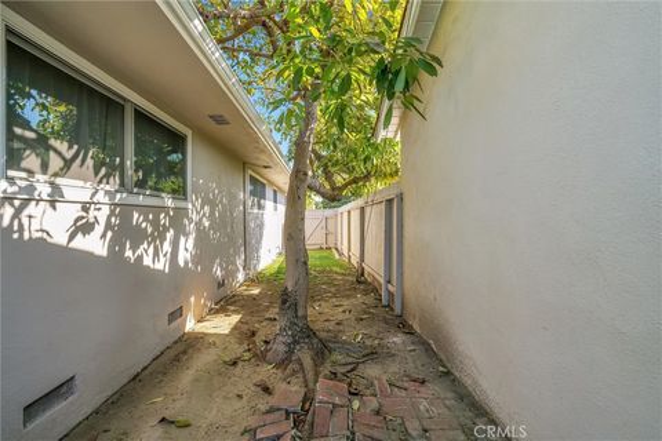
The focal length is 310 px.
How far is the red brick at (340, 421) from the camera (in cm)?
216.4
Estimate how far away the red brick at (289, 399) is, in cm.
251.4
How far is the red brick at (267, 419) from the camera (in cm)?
229.7
